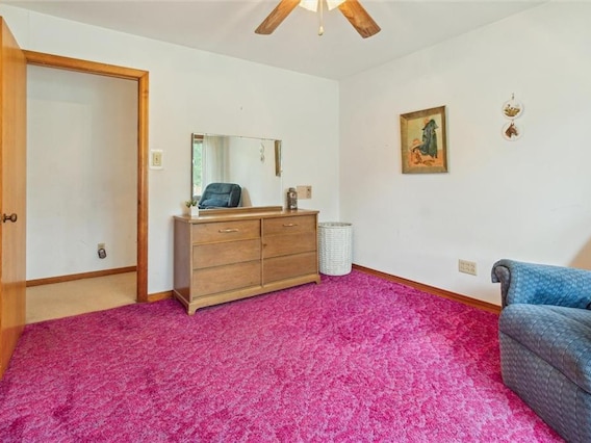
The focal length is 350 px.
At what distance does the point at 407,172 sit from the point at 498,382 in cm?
214

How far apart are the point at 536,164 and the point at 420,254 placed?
50.2 inches

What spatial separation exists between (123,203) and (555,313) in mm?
4278

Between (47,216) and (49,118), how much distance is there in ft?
3.42

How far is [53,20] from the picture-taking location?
2.69 meters

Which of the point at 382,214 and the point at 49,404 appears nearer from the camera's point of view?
the point at 49,404

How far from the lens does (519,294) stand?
1.77 meters

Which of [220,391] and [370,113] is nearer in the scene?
[220,391]

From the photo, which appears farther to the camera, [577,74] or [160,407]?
[577,74]

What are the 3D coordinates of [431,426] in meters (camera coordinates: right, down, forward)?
(0.59, 0.89, 1.47)

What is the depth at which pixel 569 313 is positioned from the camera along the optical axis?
1578 mm

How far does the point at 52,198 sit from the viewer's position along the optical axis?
3.83 meters

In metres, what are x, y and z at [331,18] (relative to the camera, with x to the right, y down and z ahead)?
(0.28, -1.55, 2.63)

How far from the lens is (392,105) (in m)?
3.56

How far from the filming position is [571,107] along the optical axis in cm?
229

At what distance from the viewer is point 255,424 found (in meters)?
1.52

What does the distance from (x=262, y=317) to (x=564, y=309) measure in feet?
6.35

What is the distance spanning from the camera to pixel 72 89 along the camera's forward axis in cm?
384

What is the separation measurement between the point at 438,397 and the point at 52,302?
128 inches

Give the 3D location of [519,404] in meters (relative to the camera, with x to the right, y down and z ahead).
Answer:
(1.05, 0.86, 1.58)

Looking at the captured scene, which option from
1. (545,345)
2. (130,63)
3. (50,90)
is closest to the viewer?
(545,345)

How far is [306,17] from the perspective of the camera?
2.61m

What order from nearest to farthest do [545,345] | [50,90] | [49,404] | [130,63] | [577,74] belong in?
[545,345], [49,404], [577,74], [130,63], [50,90]
